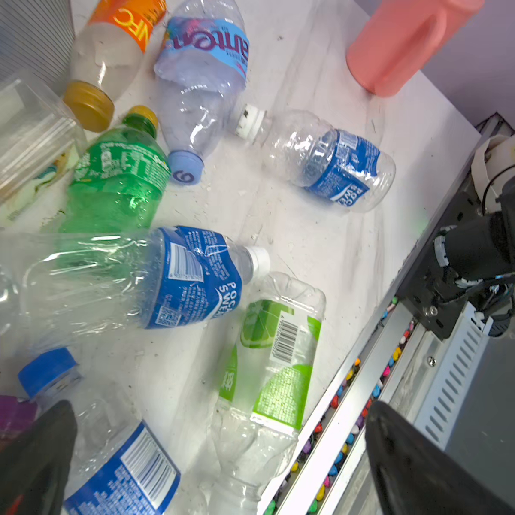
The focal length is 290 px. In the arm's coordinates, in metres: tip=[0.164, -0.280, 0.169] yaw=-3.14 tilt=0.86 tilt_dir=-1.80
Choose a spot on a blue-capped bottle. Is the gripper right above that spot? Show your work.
Blue-capped bottle: at (122, 459)
Going straight down, the gripper lands at: (170, 392)
Offset right in the image ~ -0.032 m
Offset up in the image ~ -0.029 m
Image right, in the arm's axes = (cos(yaw), sin(yaw)) = (cos(-3.14), sin(-3.14)) = (-1.000, -0.002)
Image up, in the arm's axes = (-sin(yaw), cos(yaw)) = (0.002, -1.000)
Move = offset right * image right + offset up * image up = -0.032 * (-1.000, -0.002) + (-0.029) * (0.002, -1.000) = (0.032, 0.029) m
Target = tip + move = (0.164, -0.280) + (0.032, 0.029) = (0.196, -0.251) m
Length of the move = sqrt(0.032**2 + 0.029**2) = 0.043 m
Lined up (within 0.02 m)? 0.043 >= 0.02, so no
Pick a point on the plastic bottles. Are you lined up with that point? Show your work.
Plastic bottles: at (113, 191)
Going straight down, the gripper lands at: (170, 392)
Offset right in the image ~ -0.056 m
Offset up in the image ~ 0.132 m
Image right, in the arm's axes = (cos(yaw), sin(yaw)) = (cos(-3.14), sin(-3.14)) = (-1.000, -0.002)
Image up, in the arm's axes = (-sin(yaw), cos(yaw)) = (0.002, -1.000)
Move = offset right * image right + offset up * image up = -0.056 * (-1.000, -0.002) + 0.132 * (0.002, -1.000) = (0.056, -0.132) m
Target = tip + move = (0.164, -0.280) + (0.056, -0.132) = (0.220, -0.412) m
Length of the move = sqrt(0.056**2 + (-0.132)**2) = 0.143 m
Lined up (within 0.02 m)? 0.143 >= 0.02, so no
